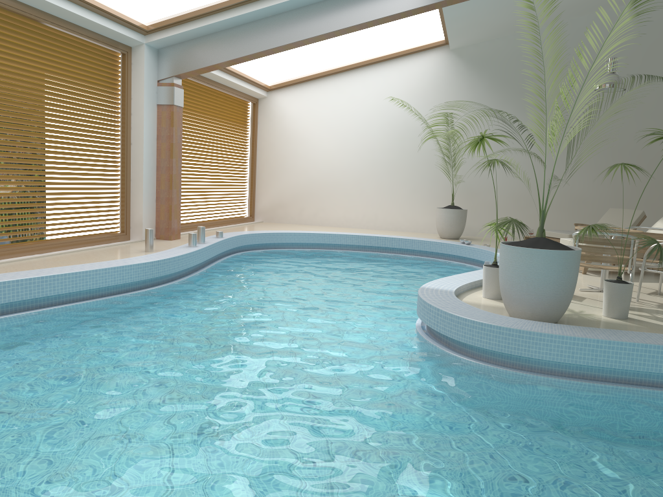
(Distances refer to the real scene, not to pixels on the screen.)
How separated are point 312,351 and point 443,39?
1024 cm

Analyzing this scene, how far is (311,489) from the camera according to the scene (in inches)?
100

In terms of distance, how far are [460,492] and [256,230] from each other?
9.87 m

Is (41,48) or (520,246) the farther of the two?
(41,48)

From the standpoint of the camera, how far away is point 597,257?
19.0 feet

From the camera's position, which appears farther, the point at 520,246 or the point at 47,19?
the point at 47,19

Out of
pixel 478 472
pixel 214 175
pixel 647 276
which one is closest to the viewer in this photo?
pixel 478 472

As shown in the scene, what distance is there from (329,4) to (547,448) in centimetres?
720

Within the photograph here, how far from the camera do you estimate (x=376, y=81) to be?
43.6ft

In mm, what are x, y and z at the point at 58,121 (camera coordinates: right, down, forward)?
(-3720, -1725, 7827)

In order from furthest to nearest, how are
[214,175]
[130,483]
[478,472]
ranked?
[214,175], [478,472], [130,483]

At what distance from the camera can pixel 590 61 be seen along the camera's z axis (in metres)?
12.2

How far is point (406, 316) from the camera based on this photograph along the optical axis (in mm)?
6002

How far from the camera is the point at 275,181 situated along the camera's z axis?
1414cm

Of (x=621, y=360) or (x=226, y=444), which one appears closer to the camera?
(x=226, y=444)

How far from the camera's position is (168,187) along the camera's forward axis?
9381 millimetres

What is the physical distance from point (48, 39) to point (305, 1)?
353cm

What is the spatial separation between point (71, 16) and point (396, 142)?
7694 mm

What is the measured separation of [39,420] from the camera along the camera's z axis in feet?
10.2

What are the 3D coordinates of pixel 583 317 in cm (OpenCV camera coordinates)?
(227, 62, 516)

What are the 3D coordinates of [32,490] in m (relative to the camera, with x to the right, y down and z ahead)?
(-1.27, 1.03, 2.43)

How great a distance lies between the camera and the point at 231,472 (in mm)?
2662

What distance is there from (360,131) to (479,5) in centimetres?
421
